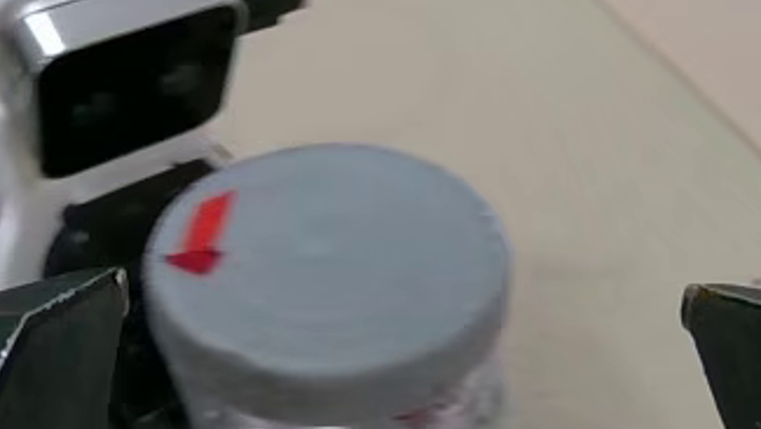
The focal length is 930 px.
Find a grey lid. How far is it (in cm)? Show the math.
Position in the image: (354, 296)
Edges: (144, 284), (506, 284)
Size in the image = 506 - 144 = 362 px
Real size ≈ 4.7 cm
Distance = focal length * real size / size in the image = 930 * 4.7 / 362 = 12.1 cm
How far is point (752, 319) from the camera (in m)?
0.090
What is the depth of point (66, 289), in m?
0.089
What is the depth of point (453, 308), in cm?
11.6
